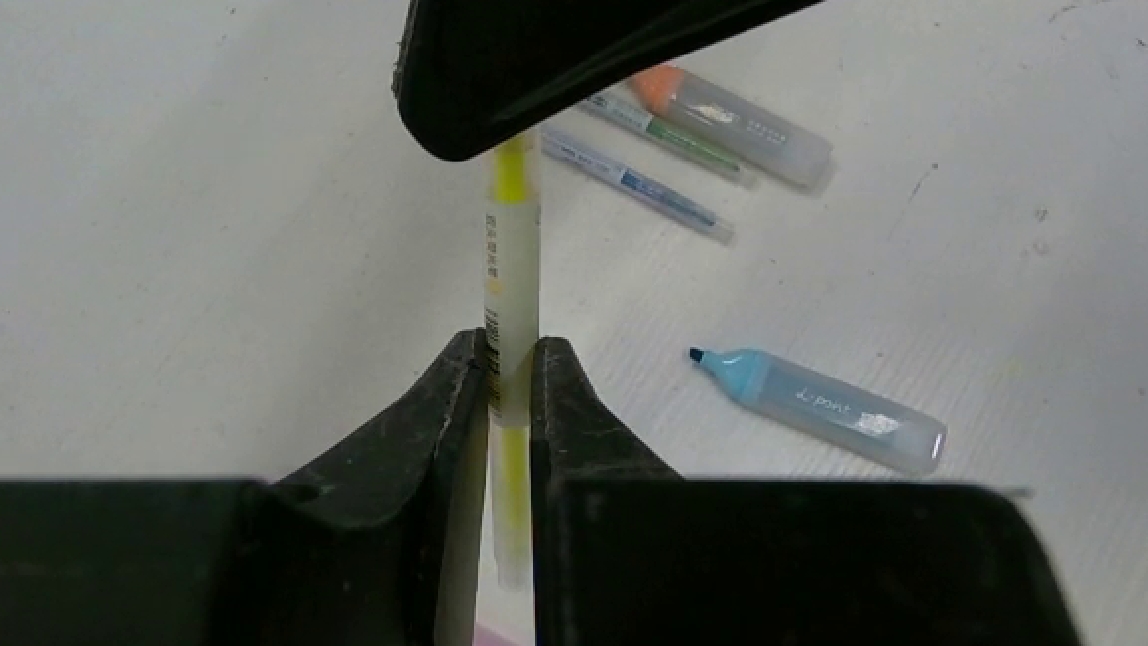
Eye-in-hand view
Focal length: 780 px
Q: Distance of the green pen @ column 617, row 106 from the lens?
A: 0.357 metres
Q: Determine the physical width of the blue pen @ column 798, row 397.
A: 0.023 metres
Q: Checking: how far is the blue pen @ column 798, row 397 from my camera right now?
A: 0.309 metres
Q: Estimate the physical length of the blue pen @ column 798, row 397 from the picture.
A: 0.104 metres
